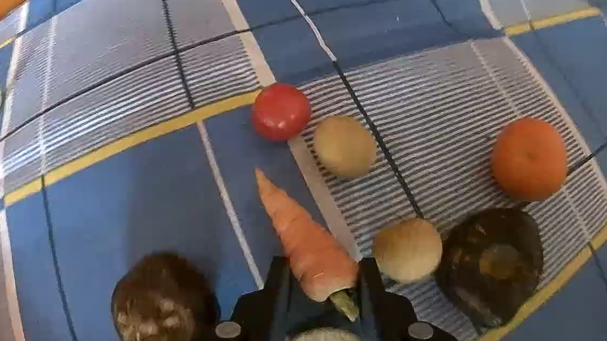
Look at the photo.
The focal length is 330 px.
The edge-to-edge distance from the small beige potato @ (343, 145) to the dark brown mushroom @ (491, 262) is 4.3 centimeters.
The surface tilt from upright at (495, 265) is 69 degrees.
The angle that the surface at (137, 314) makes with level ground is 8 degrees.
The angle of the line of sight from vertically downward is 22 degrees.
